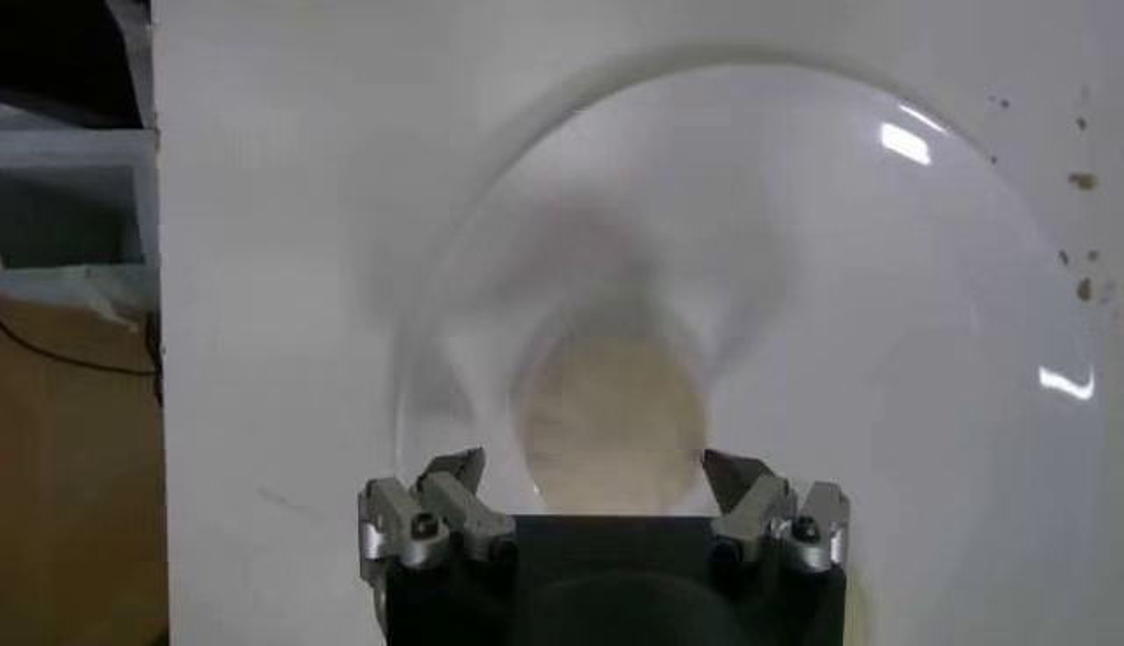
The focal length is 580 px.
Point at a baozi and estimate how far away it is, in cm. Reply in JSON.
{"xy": [612, 422], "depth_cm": 26.0}
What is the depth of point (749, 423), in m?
0.272
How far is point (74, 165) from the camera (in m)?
0.697
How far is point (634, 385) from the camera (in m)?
0.262
